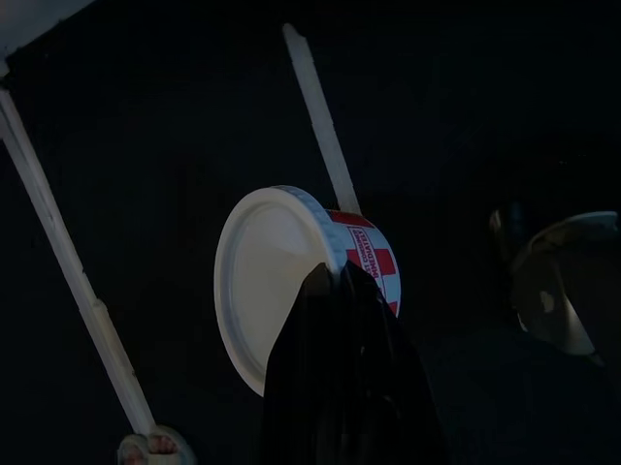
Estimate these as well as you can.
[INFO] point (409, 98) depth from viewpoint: 47.2 cm
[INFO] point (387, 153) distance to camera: 49.5 cm
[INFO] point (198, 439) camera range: 69.3 cm
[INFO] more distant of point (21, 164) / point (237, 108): point (21, 164)
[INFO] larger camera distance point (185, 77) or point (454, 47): point (185, 77)
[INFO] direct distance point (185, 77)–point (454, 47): 36.6 cm
